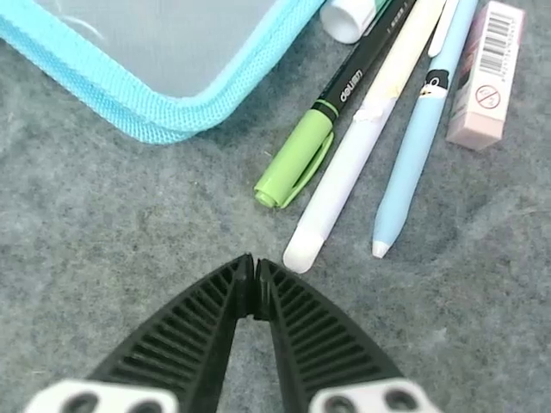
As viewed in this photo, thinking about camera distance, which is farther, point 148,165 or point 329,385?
point 148,165

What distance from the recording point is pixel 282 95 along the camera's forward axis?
156 mm

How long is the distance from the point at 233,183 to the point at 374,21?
89 millimetres

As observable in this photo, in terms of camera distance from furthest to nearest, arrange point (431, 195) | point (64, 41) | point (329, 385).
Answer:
point (431, 195)
point (64, 41)
point (329, 385)

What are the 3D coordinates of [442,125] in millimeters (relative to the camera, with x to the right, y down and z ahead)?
(66, -34, 161)

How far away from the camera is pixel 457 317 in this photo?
5.75 inches

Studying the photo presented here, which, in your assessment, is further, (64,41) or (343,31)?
(343,31)

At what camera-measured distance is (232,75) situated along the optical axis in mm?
135

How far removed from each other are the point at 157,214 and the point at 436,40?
0.132 meters

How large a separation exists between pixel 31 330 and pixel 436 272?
14.6cm

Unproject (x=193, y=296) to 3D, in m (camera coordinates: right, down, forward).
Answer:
(-0.025, 0.025, 0.106)

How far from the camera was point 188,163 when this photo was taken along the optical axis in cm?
14.7

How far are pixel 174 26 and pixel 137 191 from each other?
0.226 feet

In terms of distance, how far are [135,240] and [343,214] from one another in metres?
0.078

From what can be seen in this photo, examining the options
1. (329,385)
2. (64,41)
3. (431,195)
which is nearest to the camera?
(329,385)

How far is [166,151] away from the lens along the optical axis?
0.147 m

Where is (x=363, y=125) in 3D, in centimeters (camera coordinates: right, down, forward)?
(3.1, -3.1, 14.8)

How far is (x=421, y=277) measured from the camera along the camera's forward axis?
14.8 cm

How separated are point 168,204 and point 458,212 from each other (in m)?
0.112

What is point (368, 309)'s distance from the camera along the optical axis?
5.65 inches

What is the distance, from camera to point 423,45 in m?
0.161

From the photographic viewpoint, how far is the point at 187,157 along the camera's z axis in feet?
0.484
